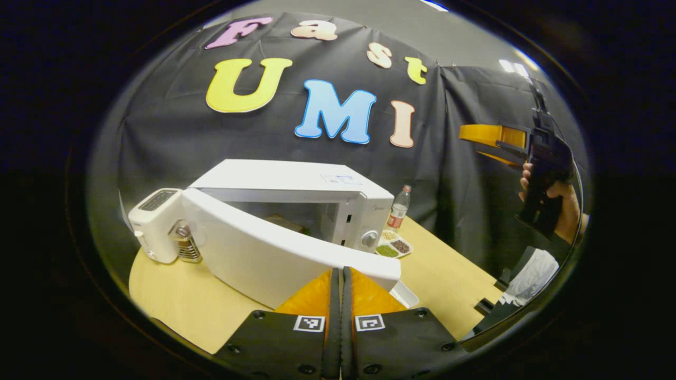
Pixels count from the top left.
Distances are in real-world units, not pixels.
How far is the point at (411, 235) away from the point at (337, 258)? Roughly is fine. Don't use digits. -> Six hundred twenty-five millimetres
Could you estimate how far the point at (337, 258) is from the camera? Roughly is fine. Don't use digits. -> One hundred forty-seven millimetres
how far between the point at (285, 237) and the point at (249, 98)
Roughly is fine. Don't use digits. -> Six hundred forty-one millimetres
Tell me the distance between the camera and the point at (397, 133). Roughly is fine. Don't use digits. -> Eight hundred thirty-two millimetres
Quick one: depth of the point at (360, 278)? Roughly is fine. Don't use digits. -> One hundred sixteen millimetres
What's the depth of the point at (200, 239) in this frame? Roughly is fine. Don't use digits. -> Two hundred six millimetres
